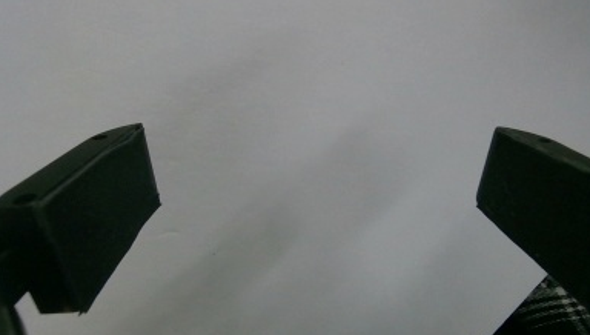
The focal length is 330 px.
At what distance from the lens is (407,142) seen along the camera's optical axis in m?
0.174

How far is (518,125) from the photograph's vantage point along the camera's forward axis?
18.3cm

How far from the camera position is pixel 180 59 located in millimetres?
183

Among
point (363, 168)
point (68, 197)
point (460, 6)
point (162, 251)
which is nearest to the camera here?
point (68, 197)

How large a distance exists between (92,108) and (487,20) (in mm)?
236

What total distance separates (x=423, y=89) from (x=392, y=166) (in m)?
0.052

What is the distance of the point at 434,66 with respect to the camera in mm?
193

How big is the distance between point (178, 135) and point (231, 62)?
0.168 feet

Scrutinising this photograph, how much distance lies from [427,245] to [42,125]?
19.5 centimetres

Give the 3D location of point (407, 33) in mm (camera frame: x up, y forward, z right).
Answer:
(81, 200, 68)

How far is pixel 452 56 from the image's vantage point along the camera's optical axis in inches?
7.74

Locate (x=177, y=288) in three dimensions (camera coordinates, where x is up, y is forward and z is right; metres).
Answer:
(-0.051, 0.141, -0.050)

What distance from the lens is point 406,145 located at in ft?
0.568

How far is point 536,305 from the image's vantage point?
15.2 cm

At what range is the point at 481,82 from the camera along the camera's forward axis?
191 millimetres

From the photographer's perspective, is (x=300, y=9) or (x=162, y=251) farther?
(x=300, y=9)

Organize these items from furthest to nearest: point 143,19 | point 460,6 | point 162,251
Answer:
point 460,6
point 143,19
point 162,251

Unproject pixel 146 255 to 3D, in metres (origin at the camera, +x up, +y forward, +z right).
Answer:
(-0.038, 0.145, -0.064)

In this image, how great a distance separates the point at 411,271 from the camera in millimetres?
150

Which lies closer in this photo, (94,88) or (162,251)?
(162,251)

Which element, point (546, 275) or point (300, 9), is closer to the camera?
point (546, 275)

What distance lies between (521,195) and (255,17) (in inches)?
6.70

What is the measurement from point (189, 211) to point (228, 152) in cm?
3.3
